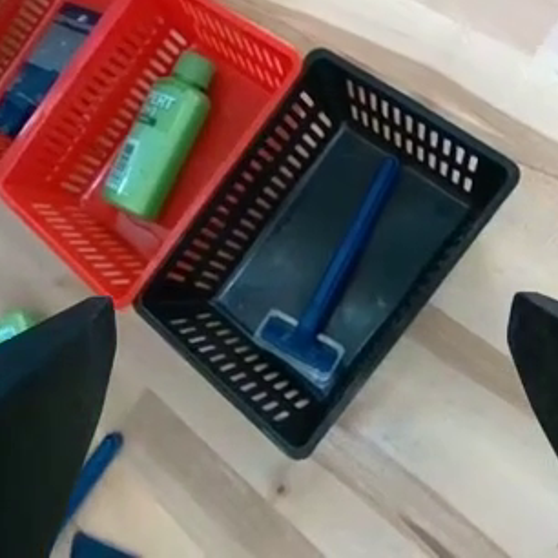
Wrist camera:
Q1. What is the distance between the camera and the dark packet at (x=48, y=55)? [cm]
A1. approx. 38.0 cm

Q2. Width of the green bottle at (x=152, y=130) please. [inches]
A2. approx. 1.4 in

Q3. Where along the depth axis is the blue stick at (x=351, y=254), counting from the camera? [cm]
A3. approx. 30.0 cm

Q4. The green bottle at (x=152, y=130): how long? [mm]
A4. approx. 99 mm

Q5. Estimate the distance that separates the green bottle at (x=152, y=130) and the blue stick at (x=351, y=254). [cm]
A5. approx. 13.1 cm

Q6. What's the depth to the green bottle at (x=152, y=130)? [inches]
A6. approx. 13.2 in

